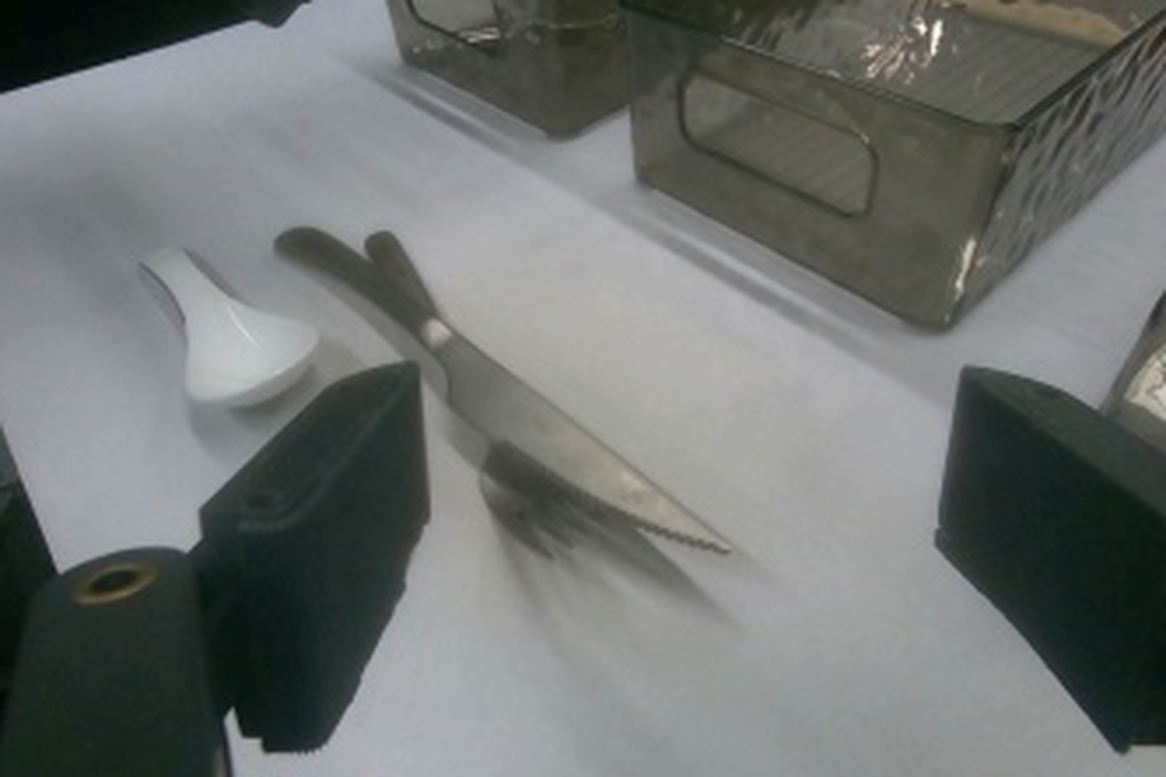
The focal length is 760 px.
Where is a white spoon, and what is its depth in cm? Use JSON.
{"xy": [253, 348], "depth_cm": 25.5}
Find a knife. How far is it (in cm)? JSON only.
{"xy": [509, 414], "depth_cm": 24.2}
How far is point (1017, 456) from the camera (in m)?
0.09
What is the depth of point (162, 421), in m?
0.25
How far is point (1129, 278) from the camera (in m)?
0.27
